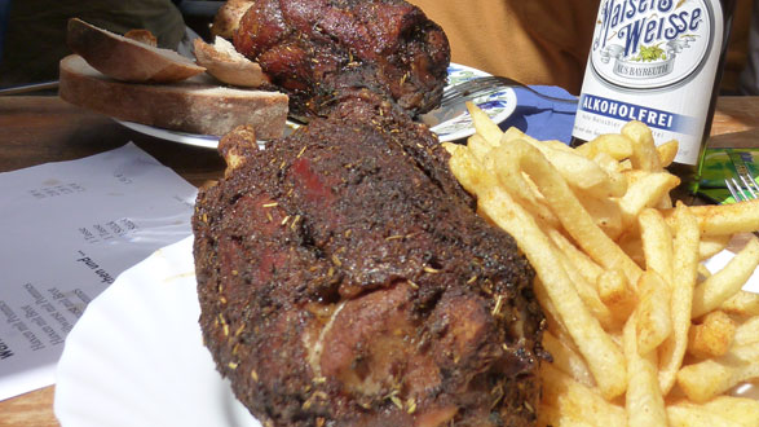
The pile of french fries at (641, 330) sits 358mm from the camera.
